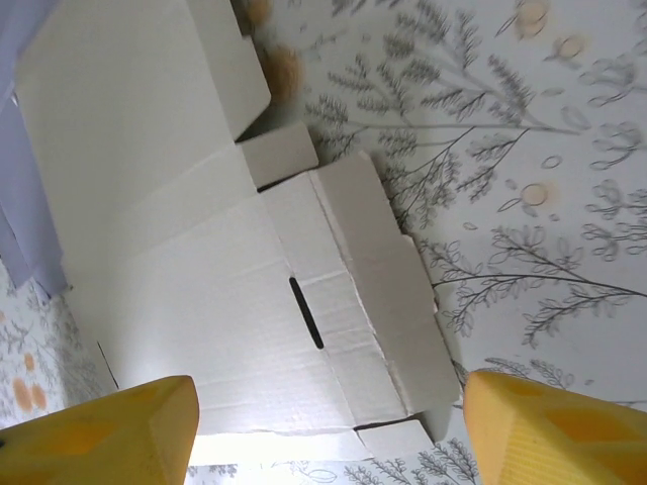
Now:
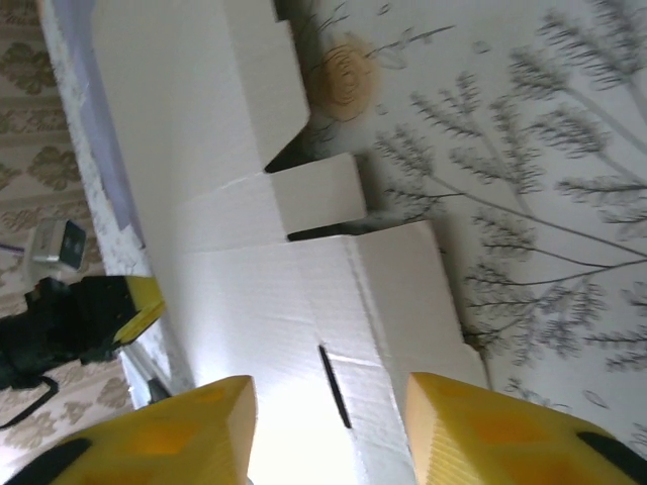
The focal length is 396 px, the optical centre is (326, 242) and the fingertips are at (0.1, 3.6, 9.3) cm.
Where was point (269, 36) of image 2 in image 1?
[236, 48]
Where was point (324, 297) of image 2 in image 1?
[293, 230]
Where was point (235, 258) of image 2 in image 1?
[199, 233]
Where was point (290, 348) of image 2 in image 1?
[259, 297]
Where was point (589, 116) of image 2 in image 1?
[427, 62]
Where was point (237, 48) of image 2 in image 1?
[207, 53]
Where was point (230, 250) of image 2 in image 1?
[195, 227]
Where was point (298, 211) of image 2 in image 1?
[265, 168]
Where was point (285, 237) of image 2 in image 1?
[255, 191]
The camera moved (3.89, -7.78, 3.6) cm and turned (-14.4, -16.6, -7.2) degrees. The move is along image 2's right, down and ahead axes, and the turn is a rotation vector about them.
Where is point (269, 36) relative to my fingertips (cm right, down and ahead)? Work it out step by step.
Match in image 1: (236, 48)
Lens distortion: small
With the camera's turn undone = (236, 48) rotated by (14.4, 16.6, 7.2) degrees = (383, -96)
Disparity in y = -96 - 36 = -132 px
Pixels from centre = -96 - 242 = -338 px
Depth = (focal length · move down - pixels from centre · move ahead) / disparity = (396 · (-7.78) - (-338) · 3.6) / (-132) = (-3080.88 - (-1216.8)) / (-132) = -1864.08 / (-132) = 14.1 cm
Right of the camera = (x - centre x) · depth / focal length = (269 - 326) · 14.1 / 396 = -2.0 cm
Down from the camera = (y - centre y) · depth / focal length = (36 - 242) · 14.1 / 396 = -7.3 cm
From the fingertips = (right, down, depth) - fingertips = (-2.0, -7.3, 14.1) - (0.1, 3.6, 9.3) = (-2.1, -10.9, 4.8) cm
Between the fingers? no
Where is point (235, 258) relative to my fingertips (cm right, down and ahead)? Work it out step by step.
Match in image 1: (199, 233)
Lens distortion: small
With the camera's turn undone = (199, 233) rotated by (14.4, 16.6, 7.2) degrees = (324, 124)
Disparity in y = 124 - 258 = -134 px
Pixels from centre = 124 - 242 = -118 px
Depth = (focal length · move down - pixels from centre · move ahead) / disparity = (396 · (-7.78) - (-118) · 3.6) / (-134) = (-3080.88 - (-424.8)) / (-134) = -2656.08 / (-134) = 19.8 cm
Right of the camera = (x - centre x) · depth / focal length = (235 - 326) · 19.8 / 396 = -4.5 cm
Down from the camera = (y - centre y) · depth / focal length = (258 - 242) · 19.8 / 396 = 0.8 cm
From the fingertips = (right, down, depth) - fingertips = (-4.5, 0.8, 19.8) - (0.1, 3.6, 9.3) = (-4.6, -2.8, 10.5) cm
Between the fingers? no
